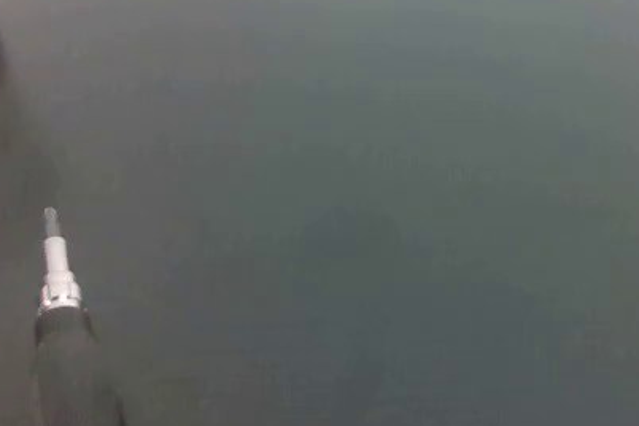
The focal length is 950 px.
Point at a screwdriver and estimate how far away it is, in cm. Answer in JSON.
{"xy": [77, 412], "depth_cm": 25.9}
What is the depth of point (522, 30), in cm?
41.3
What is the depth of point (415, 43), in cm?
40.1
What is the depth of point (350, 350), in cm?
28.1
